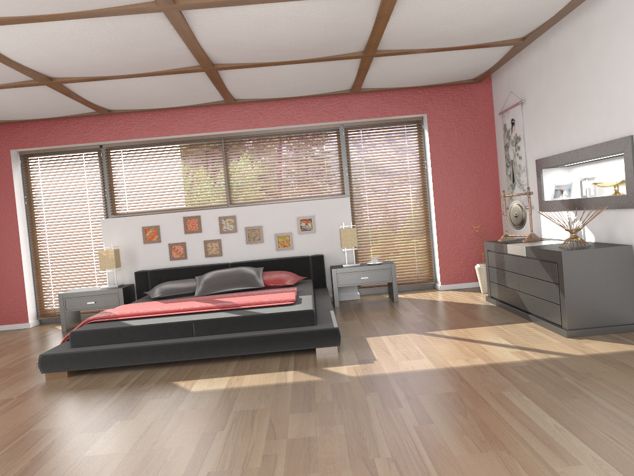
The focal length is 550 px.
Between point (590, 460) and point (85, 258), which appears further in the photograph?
point (85, 258)

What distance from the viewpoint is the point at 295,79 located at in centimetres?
523

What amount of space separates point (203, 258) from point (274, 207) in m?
1.02

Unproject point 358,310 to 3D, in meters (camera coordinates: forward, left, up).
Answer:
(5.71, -0.43, -0.75)

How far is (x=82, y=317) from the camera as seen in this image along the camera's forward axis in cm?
671

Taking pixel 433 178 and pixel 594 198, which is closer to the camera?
pixel 594 198

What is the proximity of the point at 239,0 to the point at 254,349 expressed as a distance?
235 centimetres

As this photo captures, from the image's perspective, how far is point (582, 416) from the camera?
2.47 metres

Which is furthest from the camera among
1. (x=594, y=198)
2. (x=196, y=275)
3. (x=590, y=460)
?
(x=196, y=275)

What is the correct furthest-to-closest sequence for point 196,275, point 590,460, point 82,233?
point 82,233 > point 196,275 > point 590,460

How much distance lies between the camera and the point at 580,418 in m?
2.44

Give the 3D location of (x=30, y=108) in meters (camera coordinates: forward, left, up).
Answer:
(5.43, 2.84, 1.28)

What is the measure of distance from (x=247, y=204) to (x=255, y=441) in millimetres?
4383

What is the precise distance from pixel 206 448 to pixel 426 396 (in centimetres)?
117

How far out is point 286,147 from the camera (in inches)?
264

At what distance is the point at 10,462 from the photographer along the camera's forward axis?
2518mm

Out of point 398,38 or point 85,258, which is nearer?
point 398,38

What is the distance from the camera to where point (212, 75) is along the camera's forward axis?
4.97 meters

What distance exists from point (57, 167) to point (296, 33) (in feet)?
13.4

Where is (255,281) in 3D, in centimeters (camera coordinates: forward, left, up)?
(564, 63, -44)

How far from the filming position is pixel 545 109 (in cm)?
514

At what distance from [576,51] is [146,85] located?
3.74 m

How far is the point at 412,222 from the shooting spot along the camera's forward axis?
670cm
